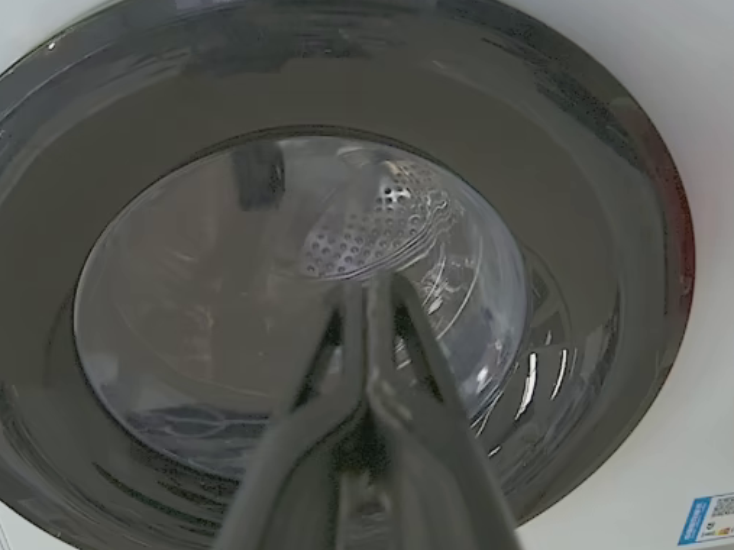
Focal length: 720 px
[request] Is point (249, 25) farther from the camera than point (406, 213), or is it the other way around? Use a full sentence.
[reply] Between point (249, 25) and point (406, 213), the object deeper in the scene is point (406, 213).
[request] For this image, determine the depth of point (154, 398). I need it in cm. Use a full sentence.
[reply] The distance from the camera to point (154, 398) is 52.4 cm.
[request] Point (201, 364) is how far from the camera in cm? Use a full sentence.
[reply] From the viewpoint of this photo, point (201, 364) is 53.1 cm away.
